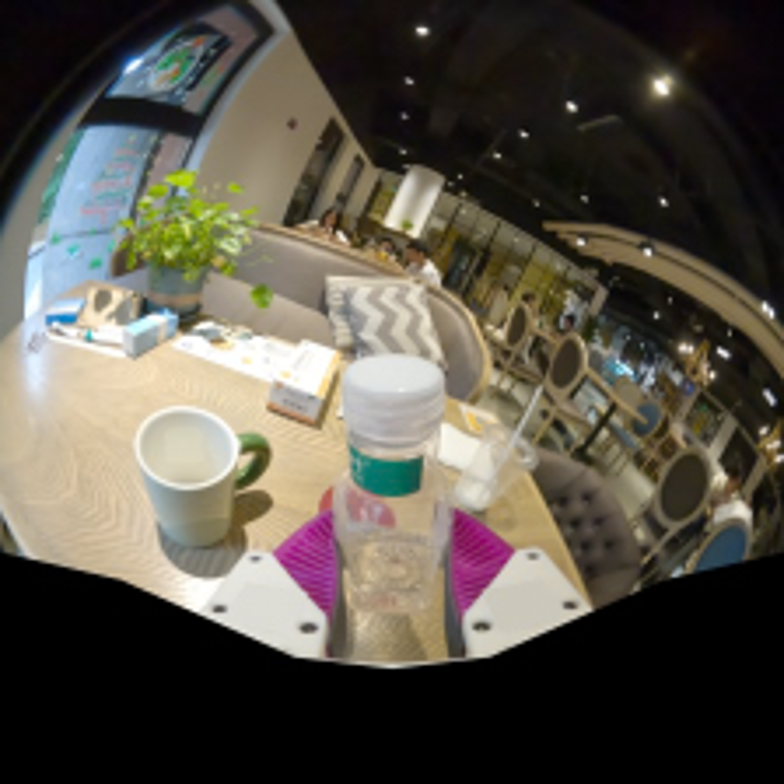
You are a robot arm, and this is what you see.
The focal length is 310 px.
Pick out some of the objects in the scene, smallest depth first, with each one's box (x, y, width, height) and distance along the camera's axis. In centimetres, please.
white mug: [136, 406, 137, 140]; 22.4 cm
light blue box: [122, 312, 56, 45]; 35.6 cm
clear cup with straw: [452, 392, 87, 122]; 36.0 cm
green potted plant: [116, 172, 157, 146]; 36.7 cm
white cardboard box: [266, 340, 74, 84]; 40.0 cm
gray tufted chair: [532, 448, 108, 161]; 67.8 cm
chevron pillow: [346, 284, 102, 87]; 126.4 cm
chevron pillow: [326, 276, 87, 78]; 134.3 cm
gray sofa: [112, 228, 378, 174]; 136.9 cm
round back chair: [546, 332, 42, 70]; 214.8 cm
round back chair: [504, 304, 28, 42]; 276.6 cm
round back chair: [612, 374, 32, 53]; 316.5 cm
round back chair: [588, 346, 18, 28]; 543.7 cm
green potted plant: [581, 315, 17, 28]; 565.3 cm

